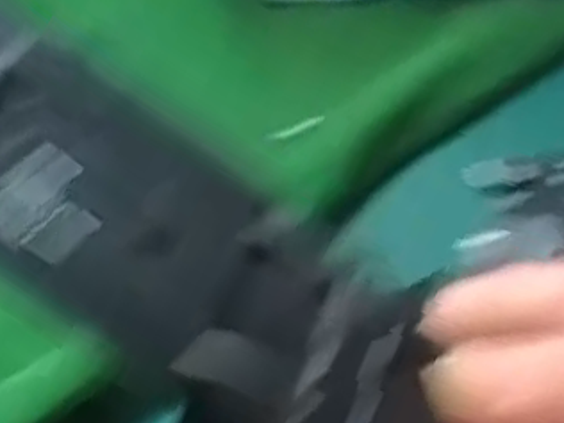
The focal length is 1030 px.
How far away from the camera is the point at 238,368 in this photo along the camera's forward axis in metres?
0.215

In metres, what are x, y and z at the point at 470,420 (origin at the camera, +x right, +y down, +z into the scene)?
(0.043, 0.050, 0.260)

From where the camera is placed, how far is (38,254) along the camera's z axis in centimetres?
20.7

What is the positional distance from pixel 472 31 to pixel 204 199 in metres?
0.285

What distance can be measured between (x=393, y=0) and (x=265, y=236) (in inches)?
11.73

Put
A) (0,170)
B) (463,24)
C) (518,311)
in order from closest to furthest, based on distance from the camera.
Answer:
1. (0,170)
2. (518,311)
3. (463,24)

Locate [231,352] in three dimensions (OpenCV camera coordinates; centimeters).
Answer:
(-1.1, 2.9, 21.6)

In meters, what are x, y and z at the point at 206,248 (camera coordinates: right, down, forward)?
(-0.017, 0.008, 0.230)

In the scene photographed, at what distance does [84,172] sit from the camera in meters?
0.221

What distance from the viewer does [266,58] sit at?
1.768ft

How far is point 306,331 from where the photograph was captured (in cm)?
22.2

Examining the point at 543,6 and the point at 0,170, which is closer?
the point at 0,170

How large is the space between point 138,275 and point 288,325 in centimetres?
3.3

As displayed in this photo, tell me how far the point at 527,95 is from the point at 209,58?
157 mm

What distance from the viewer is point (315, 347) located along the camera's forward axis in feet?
0.722

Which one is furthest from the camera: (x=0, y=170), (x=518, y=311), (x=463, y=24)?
(x=463, y=24)

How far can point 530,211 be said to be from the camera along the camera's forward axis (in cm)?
43.7

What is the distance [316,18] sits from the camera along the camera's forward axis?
0.517 m

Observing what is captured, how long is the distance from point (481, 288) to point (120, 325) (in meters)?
0.113

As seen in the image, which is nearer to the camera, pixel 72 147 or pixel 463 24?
pixel 72 147

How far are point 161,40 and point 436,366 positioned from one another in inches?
13.10

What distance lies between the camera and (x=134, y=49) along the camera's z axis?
1.841ft
